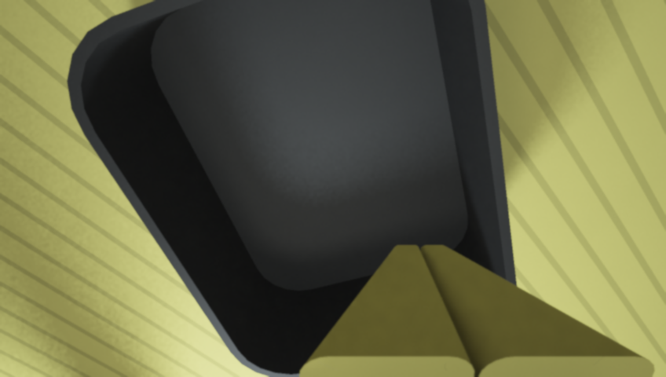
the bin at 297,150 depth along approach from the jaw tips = 16.9 centimetres
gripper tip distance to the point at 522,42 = 19.9 centimetres
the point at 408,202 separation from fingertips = 19.4 centimetres
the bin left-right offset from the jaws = Left: 4.8 centimetres
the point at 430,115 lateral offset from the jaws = Right: 4.2 centimetres
